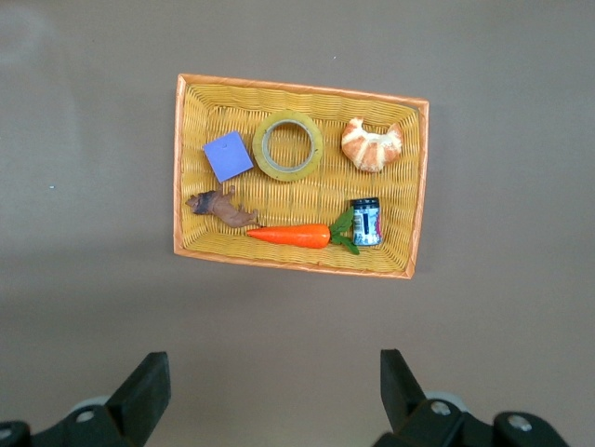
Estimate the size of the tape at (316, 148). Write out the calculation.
True size ≈ 11.4 cm
Opposite edges: (257, 166), (316, 126)
Size in pixels = √((316 − 257)² + (166 − 126)²) = 71 px
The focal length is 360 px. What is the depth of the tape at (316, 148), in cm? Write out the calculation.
Distance from the camera = focal length × true size ÷ size in pixels = 360 × 11.4 ÷ 71 = 57.8 cm
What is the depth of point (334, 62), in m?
0.611
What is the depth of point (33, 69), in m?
0.605
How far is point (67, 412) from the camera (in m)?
0.656
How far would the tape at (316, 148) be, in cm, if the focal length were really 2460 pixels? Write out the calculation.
Distance from the camera = focal length × true size ÷ size in pixels = 2460 × 11.4 ÷ 71 = 395.0 cm
